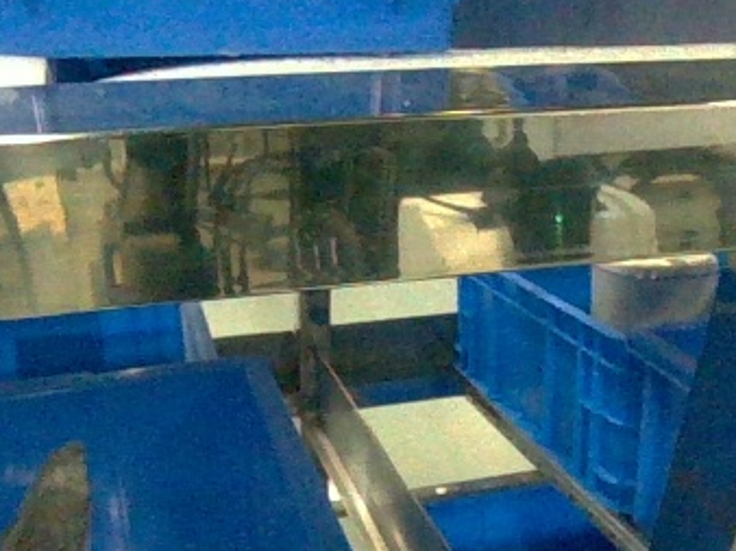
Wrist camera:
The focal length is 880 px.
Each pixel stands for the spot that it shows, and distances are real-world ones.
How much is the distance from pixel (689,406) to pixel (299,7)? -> 17.2 centimeters
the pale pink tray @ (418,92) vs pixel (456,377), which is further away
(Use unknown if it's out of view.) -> unknown
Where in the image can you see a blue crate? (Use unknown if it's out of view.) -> (164,543)
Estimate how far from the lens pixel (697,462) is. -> 27.7 centimeters
